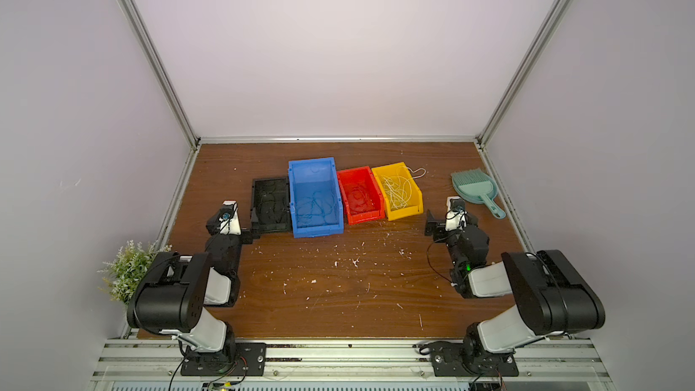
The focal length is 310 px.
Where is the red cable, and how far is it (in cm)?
(359, 199), 105.4 cm
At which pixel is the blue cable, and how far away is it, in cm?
(320, 207), 103.7 cm
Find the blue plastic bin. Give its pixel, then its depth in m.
(315, 196), 1.065 m
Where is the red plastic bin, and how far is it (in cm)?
(363, 203), 104.1 cm
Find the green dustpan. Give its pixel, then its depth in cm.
(469, 185), 107.6 cm
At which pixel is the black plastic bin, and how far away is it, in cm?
(271, 213), 102.5 cm
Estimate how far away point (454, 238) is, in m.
0.804
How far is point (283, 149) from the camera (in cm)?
123.5
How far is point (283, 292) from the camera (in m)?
0.857
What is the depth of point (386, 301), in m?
0.843
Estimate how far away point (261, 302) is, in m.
0.843
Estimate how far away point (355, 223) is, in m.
0.982
